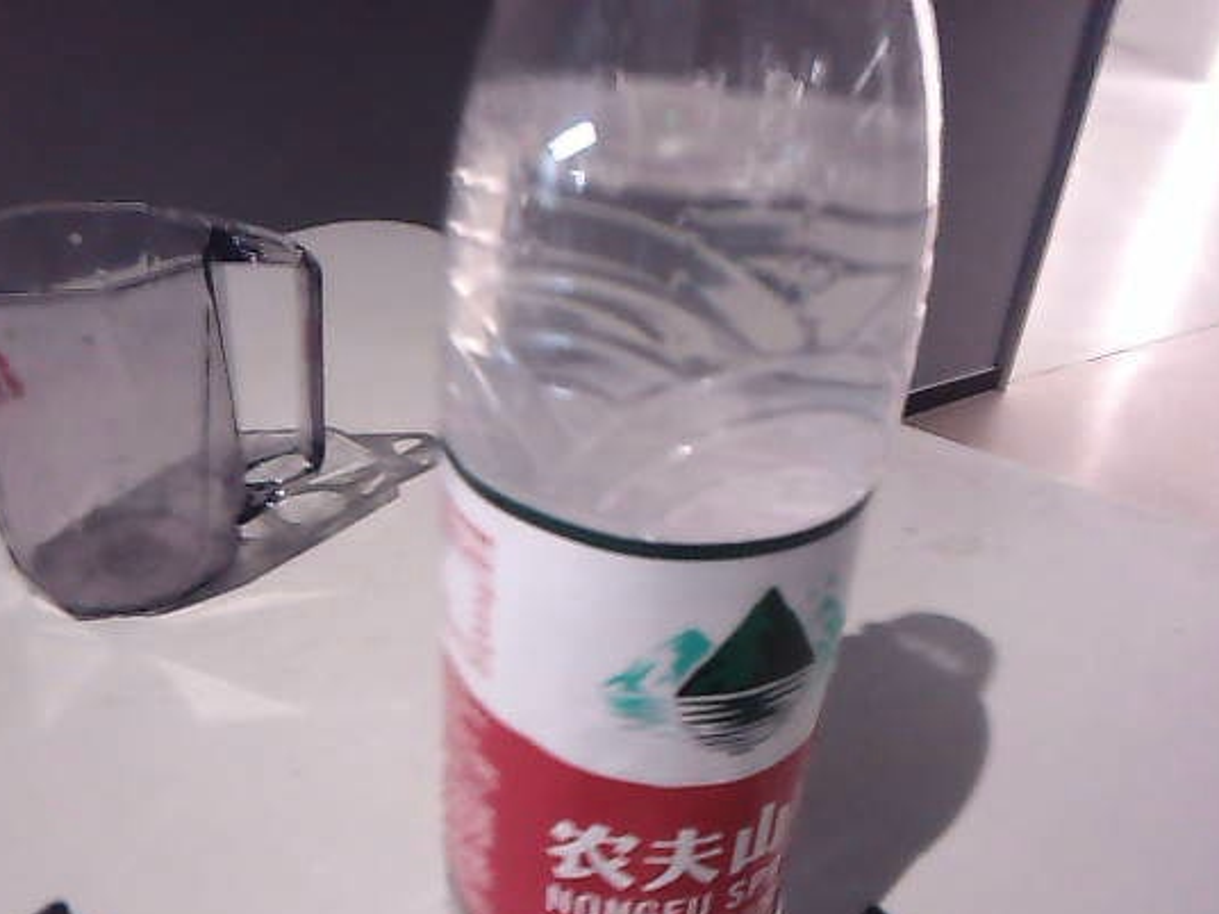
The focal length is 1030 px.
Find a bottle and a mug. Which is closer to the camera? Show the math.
Bottle: pixel (669, 569), depth ≈ 12.8 cm
Mug: pixel (101, 408), depth ≈ 27.5 cm
Compare the depths: 12.8 < 27.5
Answer: bottle
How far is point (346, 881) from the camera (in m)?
0.24
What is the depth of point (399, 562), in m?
0.35
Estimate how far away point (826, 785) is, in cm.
27.2
